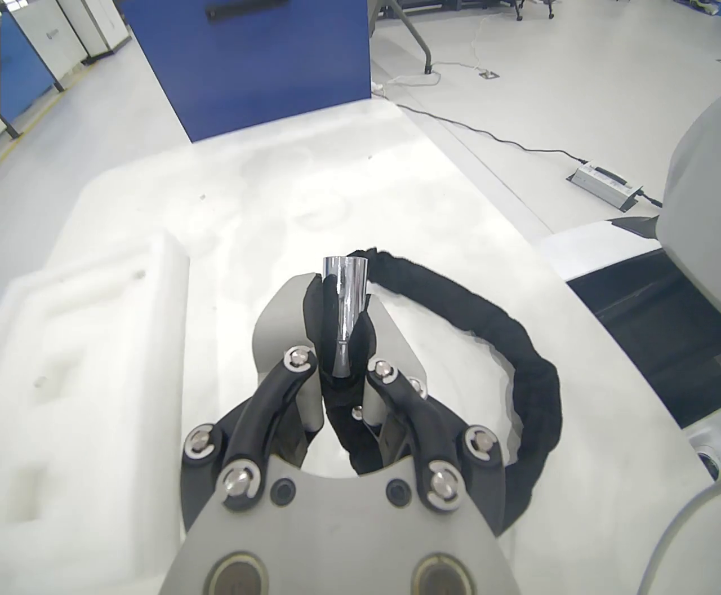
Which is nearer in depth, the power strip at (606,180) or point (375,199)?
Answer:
point (375,199)
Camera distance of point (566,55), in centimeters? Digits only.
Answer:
204.0
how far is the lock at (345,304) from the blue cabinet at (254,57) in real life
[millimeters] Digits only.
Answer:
589
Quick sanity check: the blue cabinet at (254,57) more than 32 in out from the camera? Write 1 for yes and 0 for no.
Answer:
0
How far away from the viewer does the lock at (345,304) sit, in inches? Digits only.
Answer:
4.5
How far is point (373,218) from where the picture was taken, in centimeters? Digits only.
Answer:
32.5
